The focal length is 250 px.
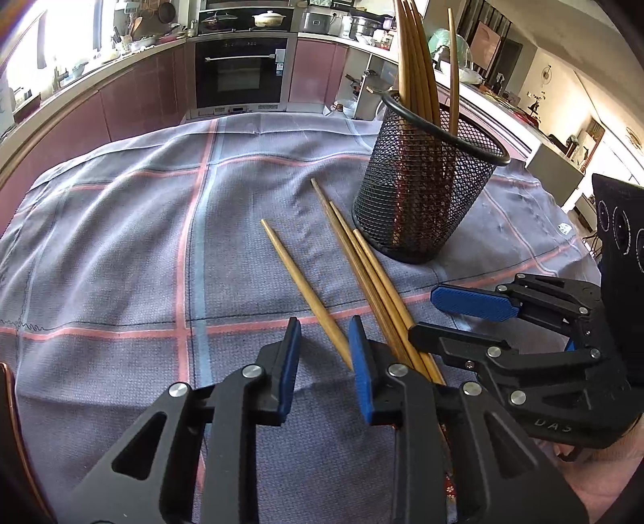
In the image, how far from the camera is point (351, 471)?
8.7 centimetres

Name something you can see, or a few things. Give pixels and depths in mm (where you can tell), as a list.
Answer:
- black mesh holder [423,189]
- grey-blue checked cloth [120,241]: 131 mm

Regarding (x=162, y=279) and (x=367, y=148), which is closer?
(x=162, y=279)

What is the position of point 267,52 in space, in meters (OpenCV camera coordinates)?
(-0.449, -1.670, 1.426)

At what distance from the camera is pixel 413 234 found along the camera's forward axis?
155 mm

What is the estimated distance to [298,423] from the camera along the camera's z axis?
0.100m

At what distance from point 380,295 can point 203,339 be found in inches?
4.12

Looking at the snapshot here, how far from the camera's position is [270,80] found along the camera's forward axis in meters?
1.658

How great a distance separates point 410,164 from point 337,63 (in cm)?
215.0

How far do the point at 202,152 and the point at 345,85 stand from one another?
6.192ft

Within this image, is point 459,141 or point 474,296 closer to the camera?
point 459,141

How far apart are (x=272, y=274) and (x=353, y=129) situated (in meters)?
0.233

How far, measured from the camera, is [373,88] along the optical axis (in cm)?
127.7

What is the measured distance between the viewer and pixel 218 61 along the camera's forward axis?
1373 millimetres

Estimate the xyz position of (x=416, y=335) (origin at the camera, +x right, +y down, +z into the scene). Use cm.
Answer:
(5.0, 4.0, 12.4)

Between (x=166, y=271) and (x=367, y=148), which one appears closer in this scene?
(x=166, y=271)

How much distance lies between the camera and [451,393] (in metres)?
0.064

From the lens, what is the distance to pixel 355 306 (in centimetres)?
14.4
